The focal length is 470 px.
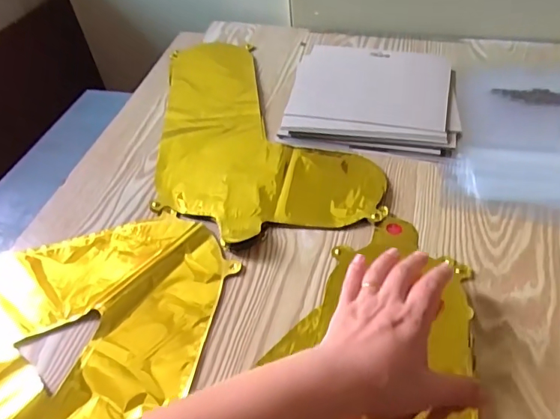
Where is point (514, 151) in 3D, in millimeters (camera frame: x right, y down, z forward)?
(266, -66, 535)

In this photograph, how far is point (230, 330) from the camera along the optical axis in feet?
1.33

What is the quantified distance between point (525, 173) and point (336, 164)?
8.03 inches

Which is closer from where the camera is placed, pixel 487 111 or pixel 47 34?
pixel 487 111

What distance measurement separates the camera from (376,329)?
33.2 cm

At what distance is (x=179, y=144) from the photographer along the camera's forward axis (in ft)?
1.92

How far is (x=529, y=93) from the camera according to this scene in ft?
1.98

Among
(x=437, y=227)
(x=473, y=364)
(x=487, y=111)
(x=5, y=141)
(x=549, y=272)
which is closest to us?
(x=473, y=364)

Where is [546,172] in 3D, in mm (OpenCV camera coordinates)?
(287, -40, 508)

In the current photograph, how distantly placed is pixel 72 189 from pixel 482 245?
1.489 feet

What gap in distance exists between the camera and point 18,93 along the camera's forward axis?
0.99m

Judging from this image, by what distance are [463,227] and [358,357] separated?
0.725 ft

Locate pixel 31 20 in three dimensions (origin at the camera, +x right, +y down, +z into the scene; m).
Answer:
(-0.530, -0.404, 1.007)

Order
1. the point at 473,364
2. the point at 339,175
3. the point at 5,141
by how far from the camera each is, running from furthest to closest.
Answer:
1. the point at 5,141
2. the point at 339,175
3. the point at 473,364

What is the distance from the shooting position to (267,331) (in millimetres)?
405

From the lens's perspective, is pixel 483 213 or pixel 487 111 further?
pixel 487 111

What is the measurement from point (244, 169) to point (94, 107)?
0.34m

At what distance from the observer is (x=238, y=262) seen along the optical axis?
0.46 m

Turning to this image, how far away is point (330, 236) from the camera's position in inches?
18.56

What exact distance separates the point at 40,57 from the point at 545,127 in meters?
1.00

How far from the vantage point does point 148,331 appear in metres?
0.41

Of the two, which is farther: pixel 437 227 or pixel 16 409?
pixel 437 227

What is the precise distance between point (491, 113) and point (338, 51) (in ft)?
0.79
